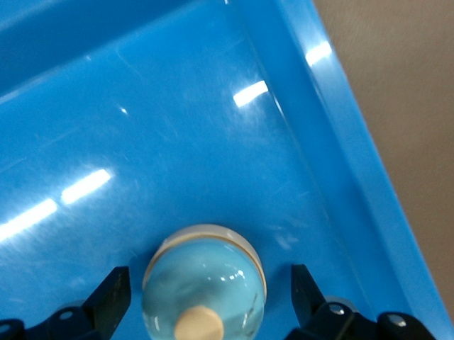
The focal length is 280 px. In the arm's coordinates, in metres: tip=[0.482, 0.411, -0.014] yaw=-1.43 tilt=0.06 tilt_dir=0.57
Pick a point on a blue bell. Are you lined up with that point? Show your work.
Blue bell: at (205, 280)
Where the gripper would land: (210, 270)
Error right in the image ≈ 0.001 m
Error up in the image ≈ 0.016 m, ignoring height (the point only appears below the landing spot because of the viewpoint)
Image right, in the arm's axes = (cos(yaw), sin(yaw)) = (cos(-1.43), sin(-1.43)) = (0.140, -0.990)
Image up, in the arm's axes = (-sin(yaw), cos(yaw)) = (0.990, 0.140)
Move = error right × image right + error up × image up = 0.001 × (0.140, -0.990) + 0.016 × (0.990, 0.140) = (0.016, 0.001) m
New position = tip + move = (0.482, 0.411) + (0.016, 0.001) = (0.498, 0.412) m
Length of the move = √(0.016² + 0.001²) = 0.016 m
Lined up (within 0.02 m)? 0.016 < 0.02, so yes
